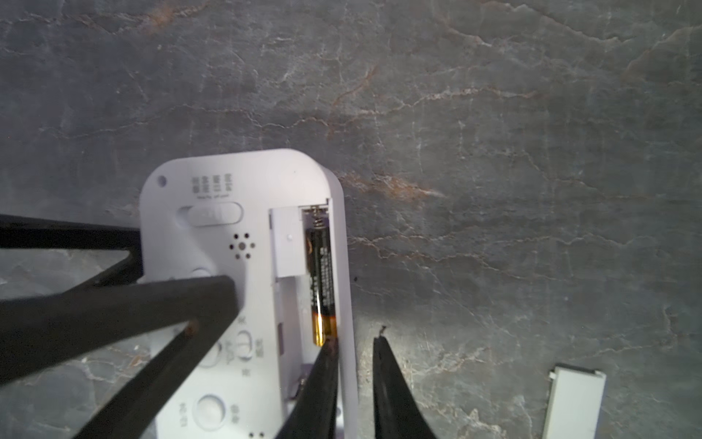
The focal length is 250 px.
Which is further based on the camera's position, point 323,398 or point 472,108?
point 472,108

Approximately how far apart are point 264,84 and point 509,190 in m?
0.146

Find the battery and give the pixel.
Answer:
(320, 273)

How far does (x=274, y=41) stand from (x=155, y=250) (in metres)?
0.117

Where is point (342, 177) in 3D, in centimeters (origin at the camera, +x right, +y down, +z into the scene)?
(-0.5, -1.9, 13.7)

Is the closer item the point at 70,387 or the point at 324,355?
the point at 324,355

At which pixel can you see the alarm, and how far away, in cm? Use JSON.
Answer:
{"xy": [265, 178], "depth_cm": 8.7}

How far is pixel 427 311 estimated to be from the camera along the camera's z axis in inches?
5.31

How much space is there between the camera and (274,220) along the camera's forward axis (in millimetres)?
90

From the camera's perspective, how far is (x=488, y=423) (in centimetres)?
13.4

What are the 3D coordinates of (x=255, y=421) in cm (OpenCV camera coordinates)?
(-3.6, 7.2, 9.1)

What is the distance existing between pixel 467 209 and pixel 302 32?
0.421ft

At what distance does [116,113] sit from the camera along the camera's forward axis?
144 millimetres

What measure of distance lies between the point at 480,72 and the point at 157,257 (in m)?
0.170

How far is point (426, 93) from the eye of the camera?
0.440 feet

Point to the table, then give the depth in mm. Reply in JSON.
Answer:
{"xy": [494, 114], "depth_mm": 132}

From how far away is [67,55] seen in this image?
0.477 feet

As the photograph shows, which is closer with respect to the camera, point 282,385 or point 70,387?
point 282,385

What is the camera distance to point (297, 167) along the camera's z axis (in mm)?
87

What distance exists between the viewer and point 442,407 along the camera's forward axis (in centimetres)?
13.5
